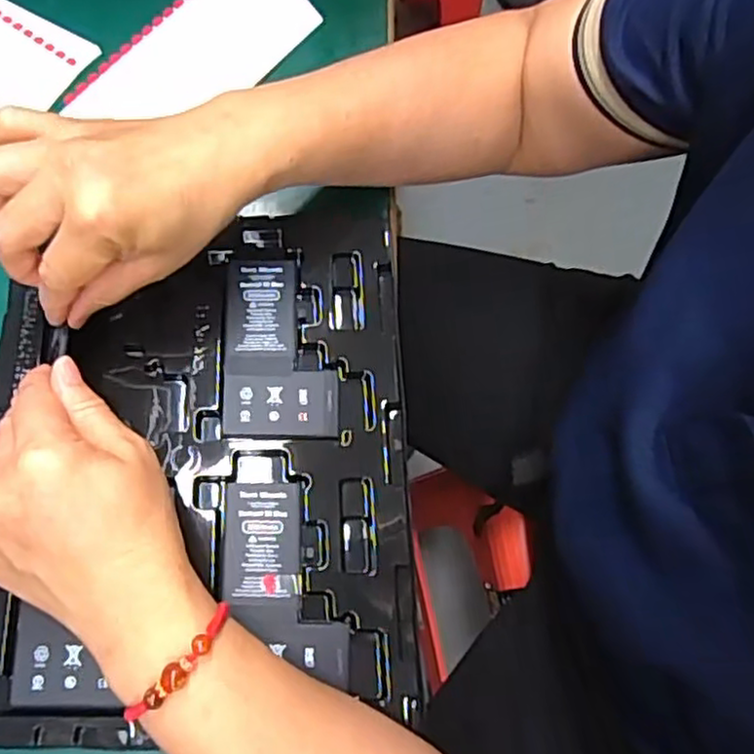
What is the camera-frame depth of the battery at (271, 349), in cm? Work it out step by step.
Edges: (280, 261), (280, 437)
True size across the line of sight ≈ 9.8 cm
Size in pixels = 437 - 261 = 176 px
Focal length ≈ 700 px
Depth = focal length × true size / size in pixels = 700 × 9.8 / 176 = 39.0 cm
